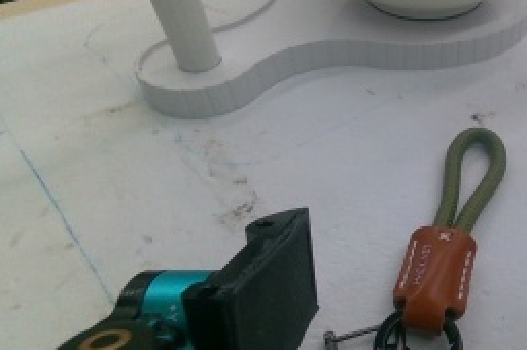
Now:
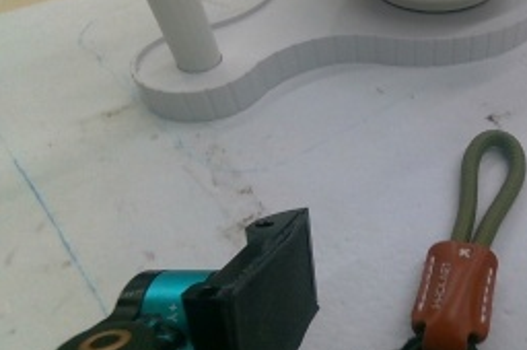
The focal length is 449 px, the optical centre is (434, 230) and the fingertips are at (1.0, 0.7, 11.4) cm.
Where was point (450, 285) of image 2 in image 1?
[430, 265]
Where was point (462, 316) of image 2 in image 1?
[440, 293]
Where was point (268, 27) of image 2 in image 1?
[265, 32]
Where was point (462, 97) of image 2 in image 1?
[448, 98]
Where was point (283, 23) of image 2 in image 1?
[279, 29]
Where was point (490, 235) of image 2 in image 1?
[471, 222]
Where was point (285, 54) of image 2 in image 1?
[280, 57]
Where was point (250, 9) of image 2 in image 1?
[248, 15]
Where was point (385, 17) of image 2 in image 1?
[377, 23]
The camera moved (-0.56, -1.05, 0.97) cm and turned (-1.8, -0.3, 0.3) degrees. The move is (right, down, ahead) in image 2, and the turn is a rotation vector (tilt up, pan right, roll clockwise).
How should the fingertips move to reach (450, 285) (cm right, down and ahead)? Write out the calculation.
In image 1: (430, 265)
Lens distortion: small
With the camera's turn undone = (430, 265) rotated by (1.8, 0.3, -0.3) degrees = (433, 251)
Shift in y = 251 − 285 = -34 px
Pixels from centre = 251 − 230 = 21 px
Depth = (focal length × move down − pixels from centre × move ahead) ÷ shift = (449 × (-1.05) − 21 × 0.97) ÷ (-34) = (-471.45 − 20.37) ÷ (-34) = -491.82 ÷ (-34) = 14.5 cm
Right of the camera = (x − centre x) × depth ÷ focal length = (450 − 434) × 14.5 ÷ 449 = 0.5 cm
Down from the camera = (y − centre y) × depth ÷ focal length = (285 − 230) × 14.5 ÷ 449 = 1.8 cm
Offset = (right, down, depth) − fingertips = (0.5, 1.8, 14.5) − (1.0, 0.7, 11.4) = (-0.5, 1.1, 3.1) cm
Would the fingertips close on that exact spot? no
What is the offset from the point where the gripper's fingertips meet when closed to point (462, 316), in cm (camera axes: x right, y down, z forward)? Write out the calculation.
In image 1: (440, 293)
Lens distortion: small
With the camera's turn undone = (440, 293) rotated by (1.8, 0.3, -0.3) degrees = (443, 279)
Shift in y = 279 − 316 = -37 px
Pixels from centre = 279 − 230 = 49 px
Depth = (focal length × move down − pixels from centre × move ahead) ÷ shift = (449 × (-1.05) − 49 × 0.97) ÷ (-37) = (-471.45 − 47.53) ÷ (-37) = -518.98 ÷ (-37) = 14.0 cm
Right of the camera = (x − centre x) × depth ÷ focal length = (462 − 434) × 14.0 ÷ 449 = 0.9 cm
Down from the camera = (y − centre y) × depth ÷ focal length = (316 − 230) × 14.0 ÷ 449 = 2.7 cm
Offset = (right, down, depth) − fingertips = (0.9, 2.7, 14.0) − (1.0, 0.7, 11.4) = (-0.1, 2.0, 2.6) cm
Would the fingertips close on that exact spot? no
